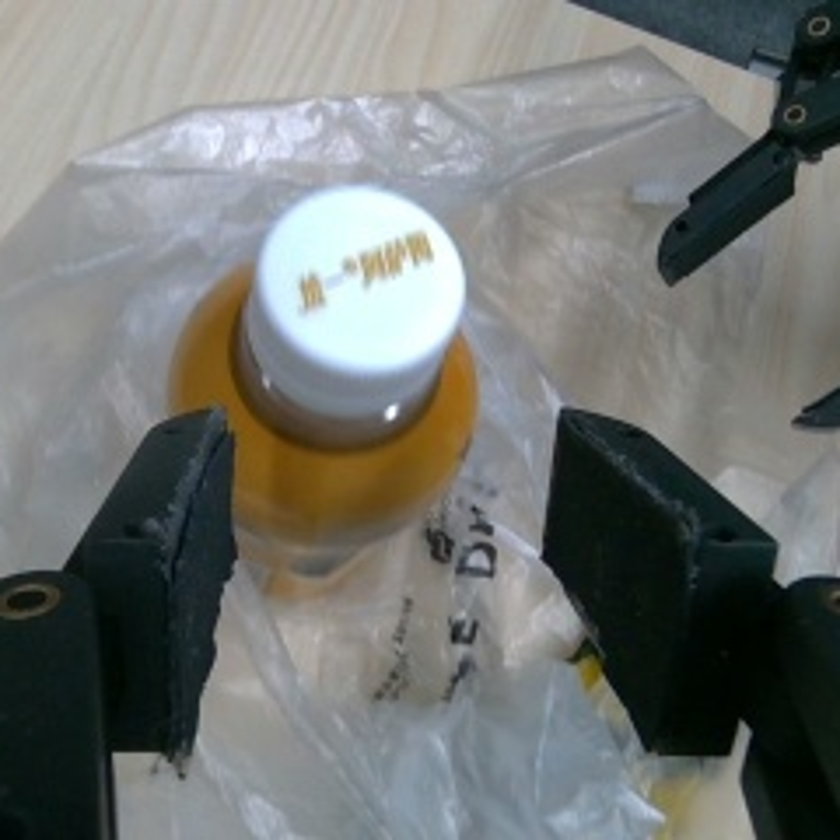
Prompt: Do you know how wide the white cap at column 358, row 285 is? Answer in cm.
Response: The white cap at column 358, row 285 is approximately 2.8 cm in width.

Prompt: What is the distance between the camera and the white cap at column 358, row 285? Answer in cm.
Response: From the viewpoint of this photo, the white cap at column 358, row 285 is 10.5 cm away.

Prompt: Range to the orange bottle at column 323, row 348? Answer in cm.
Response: In camera coordinates, the orange bottle at column 323, row 348 has a depth of 10.2 cm.

